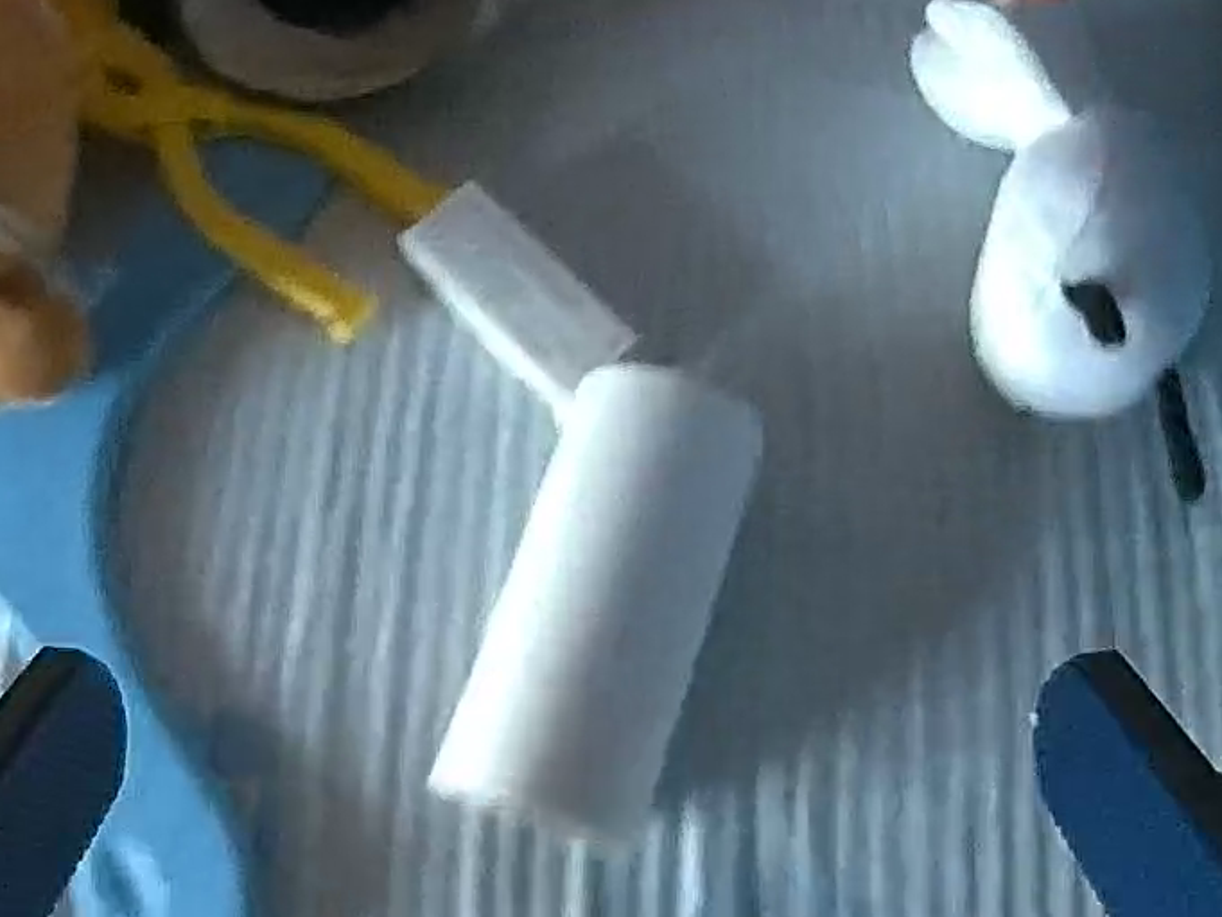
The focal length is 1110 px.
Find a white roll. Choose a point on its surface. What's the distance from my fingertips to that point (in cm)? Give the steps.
Where the fingertips would meet: at (604, 630), depth: about 12.9 cm
White roll: at (598, 628), depth: about 21.5 cm
Forward = object depth - fingertip depth = 21.5 - 12.9 = 8.6 cm
Right of the fingertips: about 0.0 cm
Down from the fingertips: about 2.4 cm
Total distance = sqrt(forward^2 + right^2 + down^2) = sqrt(8.6^2 + 0.0^2 + 2.4^2) = 8.9 cm
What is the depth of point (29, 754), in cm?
8.5
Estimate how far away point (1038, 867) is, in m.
0.21
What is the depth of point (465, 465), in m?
0.27
